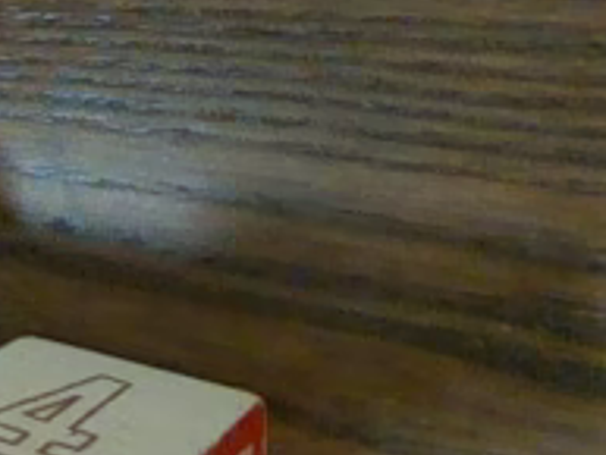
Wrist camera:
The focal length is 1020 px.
Operator: How far away does point (510, 211) sit from the point where this was shot, in meters? A rough figure will do. Use a full sentence.
Robot: Looking through the camera, point (510, 211) is about 0.09m away.
Operator: Point (444, 422) and point (532, 359): distance, in meters? A rough figure will do. Use a full sentence.
Robot: A string stretched from point (444, 422) to point (532, 359) would measure 0.01m.
Operator: Can you estimate how far point (309, 387) is from point (17, 139), in meters? A rough figure will do. Use a full sentence.
Robot: The estimated distance from point (309, 387) to point (17, 139) is 0.04m.
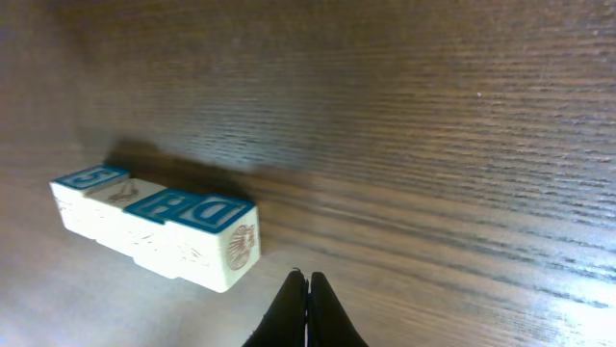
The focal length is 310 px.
Operator: How far away does point (542, 216) sit from the point where this was shot, in meters? A rough figure will do. Use a full sentence.
Robot: Looking through the camera, point (542, 216) is about 0.10m away.
Operator: Point (132, 120) and point (546, 66): distance, in meters? A rough figure will do. Use a full sentence.
Robot: A string stretched from point (132, 120) to point (546, 66) would measure 0.18m.
Operator: Can you estimate how far point (455, 208) is from point (255, 324), in meters? A rough figure will do. Use a full sentence.
Robot: The estimated distance from point (455, 208) to point (255, 324) is 0.13m.
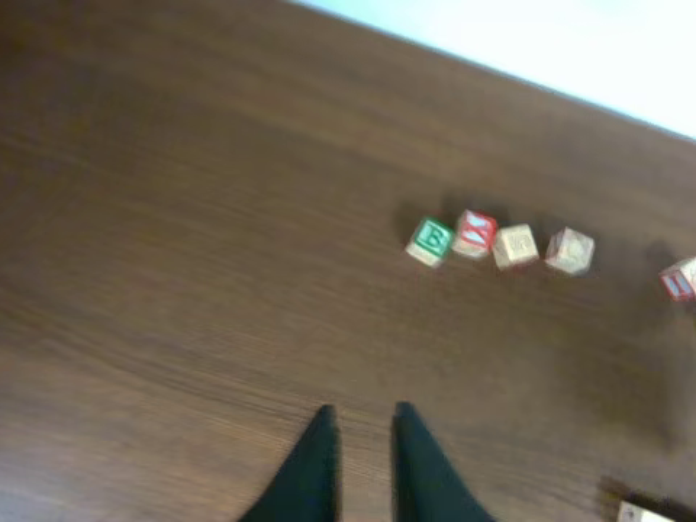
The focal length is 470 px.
Operator: How far away does point (585, 196) sit from the point where this was shot, in meters? A rough figure will do. Use a full sentence.
Robot: Looking through the camera, point (585, 196) is about 0.49m away.
Operator: Point (7, 487) and point (519, 144): distance, in meters? A rough figure will do. Use a full sentence.
Robot: A string stretched from point (7, 487) to point (519, 144) would measure 0.55m.
Operator: Can you estimate how far point (421, 387) is from point (585, 196), in meters? A rough figure will do. Use a full sentence.
Robot: The estimated distance from point (421, 387) to point (585, 196) is 0.27m.
